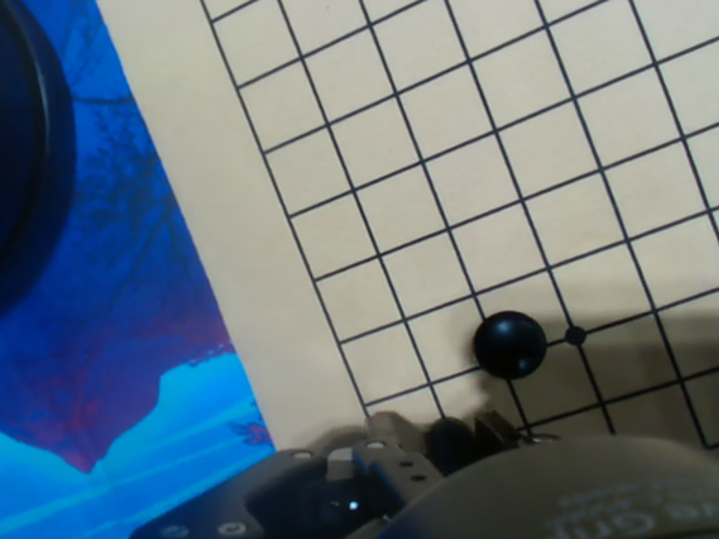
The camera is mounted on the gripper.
Checking: how far is the black stone seen at (509, 344) from the point at (89, 445)? Report lengths in centimeters. No need to be exact. Don't use digits.

Fifteen centimetres.

What's the camera's distance to the black stone seen at (509, 344)? Report lengths in centimeters. No need to be exact. Don't use digits.

Twenty-two centimetres.

does the camera sit more than 10 centimetres from the point at (206, 138)
Return a boolean.

True

